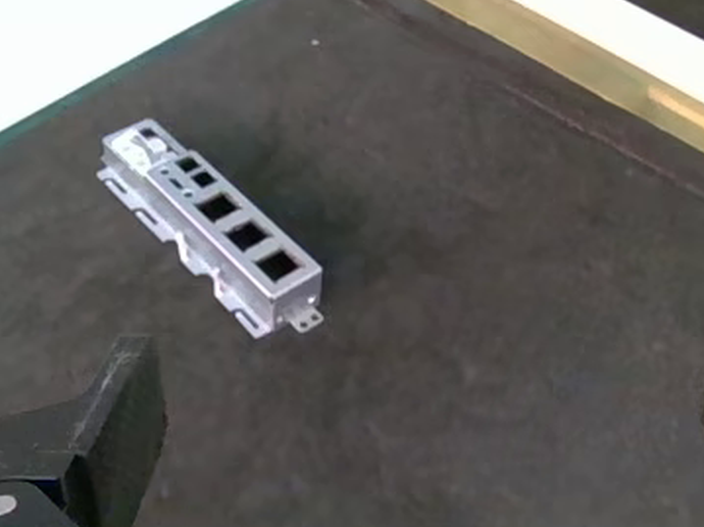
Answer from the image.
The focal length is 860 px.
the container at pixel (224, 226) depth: 14 inches.
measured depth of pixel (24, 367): 13 inches.
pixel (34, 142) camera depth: 16 inches.
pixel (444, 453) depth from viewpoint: 13 inches.
